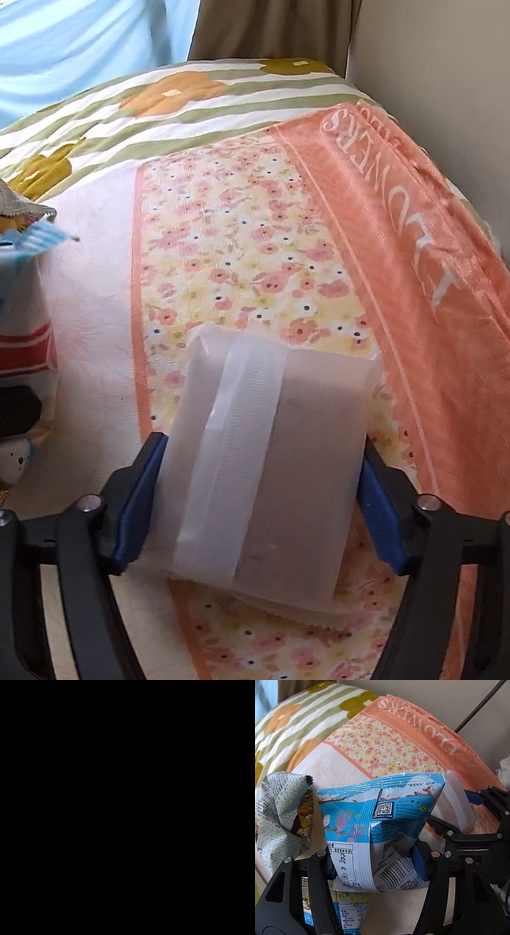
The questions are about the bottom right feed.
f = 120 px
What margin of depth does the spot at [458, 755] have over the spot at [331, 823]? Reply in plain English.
Approximately 0.080 m.
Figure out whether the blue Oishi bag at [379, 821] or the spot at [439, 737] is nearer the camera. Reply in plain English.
The blue Oishi bag at [379, 821] is in front.
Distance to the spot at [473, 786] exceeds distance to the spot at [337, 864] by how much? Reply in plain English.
Close to 0.098 m.
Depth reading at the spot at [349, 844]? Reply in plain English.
It's about 0.076 m away.
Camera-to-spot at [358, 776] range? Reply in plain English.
Close to 0.177 m.
